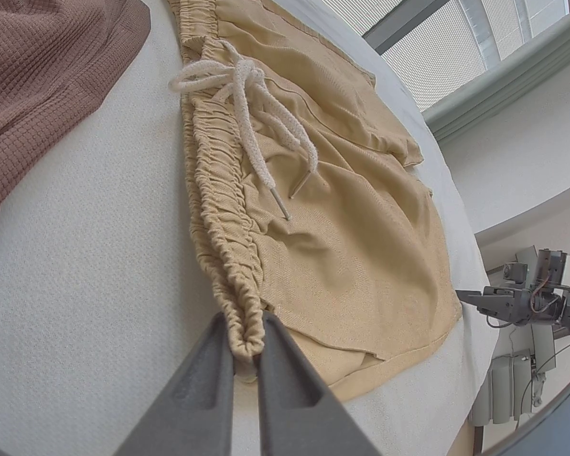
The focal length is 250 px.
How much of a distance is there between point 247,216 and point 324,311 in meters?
0.07

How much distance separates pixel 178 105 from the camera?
12.7cm

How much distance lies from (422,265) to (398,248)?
0.163 feet

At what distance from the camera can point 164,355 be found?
8.6 cm

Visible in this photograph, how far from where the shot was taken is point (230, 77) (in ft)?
0.38

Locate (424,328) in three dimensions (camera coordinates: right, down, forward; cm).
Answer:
(14.4, 10.5, 23.9)

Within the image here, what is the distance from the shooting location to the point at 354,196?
18.7cm

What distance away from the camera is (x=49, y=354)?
0.06 metres

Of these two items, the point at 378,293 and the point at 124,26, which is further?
the point at 378,293

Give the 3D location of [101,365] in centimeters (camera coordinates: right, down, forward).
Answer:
(-6.1, 5.2, 6.8)

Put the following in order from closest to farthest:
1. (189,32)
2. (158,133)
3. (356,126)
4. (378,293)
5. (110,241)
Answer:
(110,241), (158,133), (189,32), (378,293), (356,126)

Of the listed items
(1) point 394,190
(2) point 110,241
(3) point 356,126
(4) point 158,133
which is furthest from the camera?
(1) point 394,190

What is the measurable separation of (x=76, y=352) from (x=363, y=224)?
0.629 ft

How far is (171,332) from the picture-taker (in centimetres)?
9.1

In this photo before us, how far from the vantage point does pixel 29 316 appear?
55 millimetres

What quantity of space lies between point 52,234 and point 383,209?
0.707 feet

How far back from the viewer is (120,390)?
0.230ft

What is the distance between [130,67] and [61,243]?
0.11 meters

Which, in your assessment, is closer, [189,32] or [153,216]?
[153,216]

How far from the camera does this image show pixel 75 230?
0.07m

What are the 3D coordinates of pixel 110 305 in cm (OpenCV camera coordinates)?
(-6.3, 3.2, 7.7)

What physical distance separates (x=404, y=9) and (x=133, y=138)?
63.60 inches

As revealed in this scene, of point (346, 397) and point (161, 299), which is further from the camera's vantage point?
point (346, 397)
